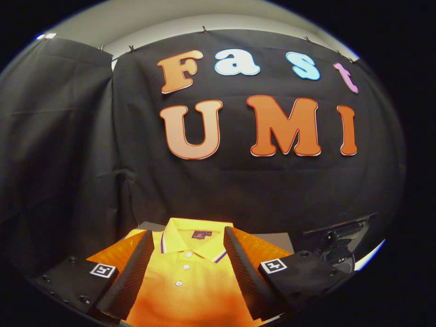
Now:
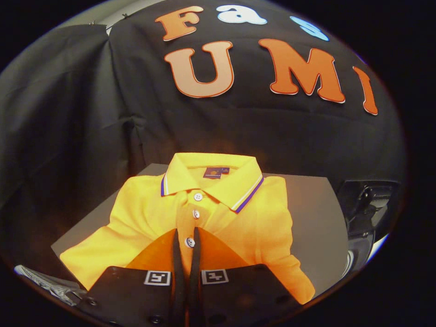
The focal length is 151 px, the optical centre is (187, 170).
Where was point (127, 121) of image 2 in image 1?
[120, 173]
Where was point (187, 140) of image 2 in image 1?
[173, 197]
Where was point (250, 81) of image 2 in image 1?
[234, 145]
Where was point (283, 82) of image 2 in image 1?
[263, 144]
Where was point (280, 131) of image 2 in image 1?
[258, 189]
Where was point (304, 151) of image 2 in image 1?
[280, 205]
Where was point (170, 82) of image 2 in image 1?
[162, 140]
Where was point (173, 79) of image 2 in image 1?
[165, 137]
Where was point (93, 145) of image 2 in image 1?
[87, 191]
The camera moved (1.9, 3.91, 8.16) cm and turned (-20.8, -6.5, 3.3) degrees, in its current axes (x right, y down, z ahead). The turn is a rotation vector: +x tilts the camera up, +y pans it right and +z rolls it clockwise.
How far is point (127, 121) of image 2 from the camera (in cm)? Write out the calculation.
Same point in image 1: (120, 173)
Lens distortion: too large to triangulate
Depth ≈ 74.0 cm
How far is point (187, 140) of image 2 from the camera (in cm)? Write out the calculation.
Same point in image 1: (173, 197)
Lens distortion: too large to triangulate
Depth ≈ 82.8 cm
